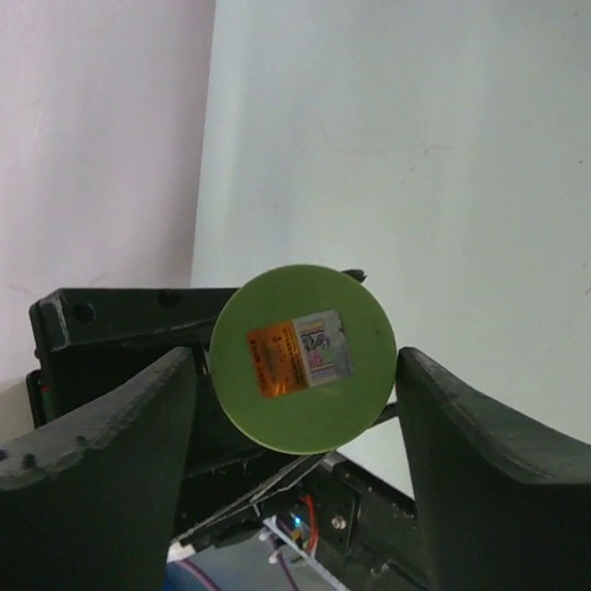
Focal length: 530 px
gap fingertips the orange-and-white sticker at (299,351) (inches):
0.5
